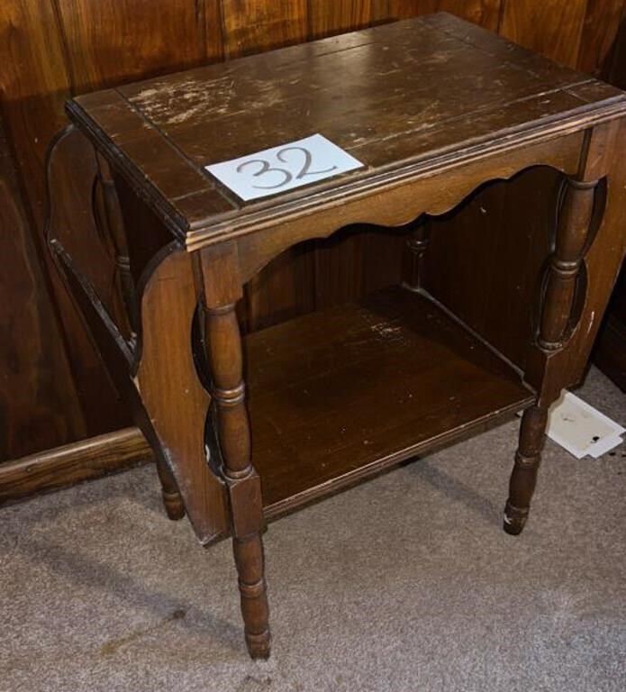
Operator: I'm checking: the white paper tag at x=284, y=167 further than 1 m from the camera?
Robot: Yep
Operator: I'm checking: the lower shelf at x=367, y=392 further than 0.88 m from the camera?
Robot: Yep
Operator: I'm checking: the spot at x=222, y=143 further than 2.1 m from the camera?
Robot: Nope
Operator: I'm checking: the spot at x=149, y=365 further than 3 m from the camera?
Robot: Nope
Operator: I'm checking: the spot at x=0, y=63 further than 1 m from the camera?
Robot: Yep
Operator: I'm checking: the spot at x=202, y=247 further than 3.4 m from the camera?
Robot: Nope
